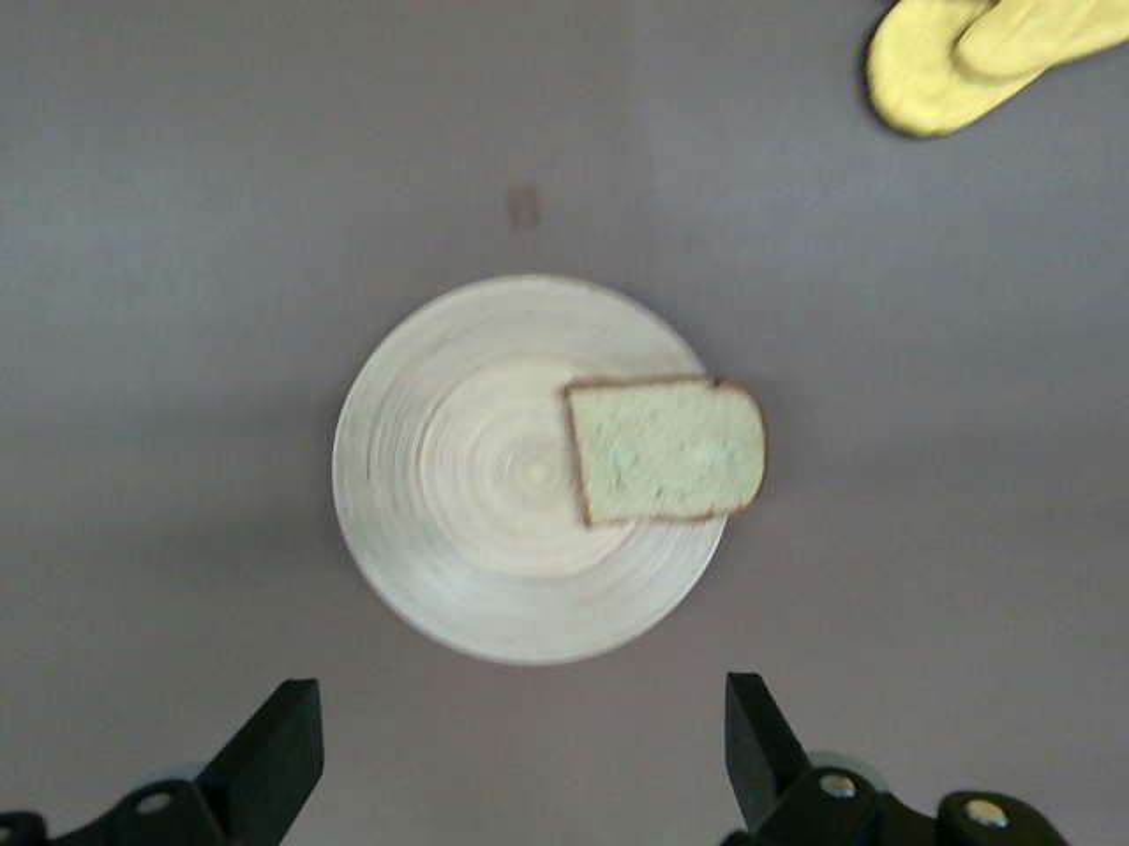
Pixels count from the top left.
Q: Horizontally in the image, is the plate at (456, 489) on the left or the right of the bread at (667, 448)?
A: left
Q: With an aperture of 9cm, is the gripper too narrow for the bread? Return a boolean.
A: true
